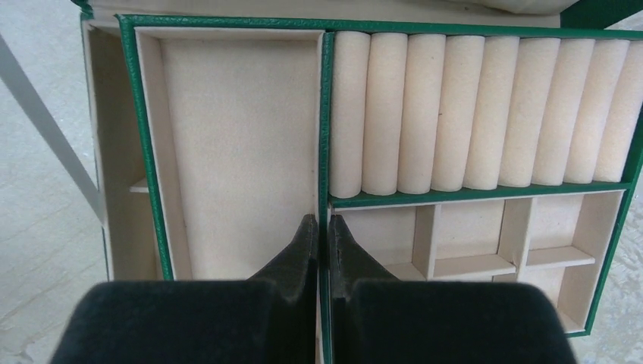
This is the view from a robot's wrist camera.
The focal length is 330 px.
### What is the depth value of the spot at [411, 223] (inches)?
roughly 6 in

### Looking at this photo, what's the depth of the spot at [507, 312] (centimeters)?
roughly 3 cm

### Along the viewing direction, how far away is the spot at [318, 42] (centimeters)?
roughly 12 cm

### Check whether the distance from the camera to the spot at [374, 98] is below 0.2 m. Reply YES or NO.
YES

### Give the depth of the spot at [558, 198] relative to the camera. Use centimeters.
roughly 16 cm

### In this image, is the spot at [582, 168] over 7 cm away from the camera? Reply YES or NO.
YES

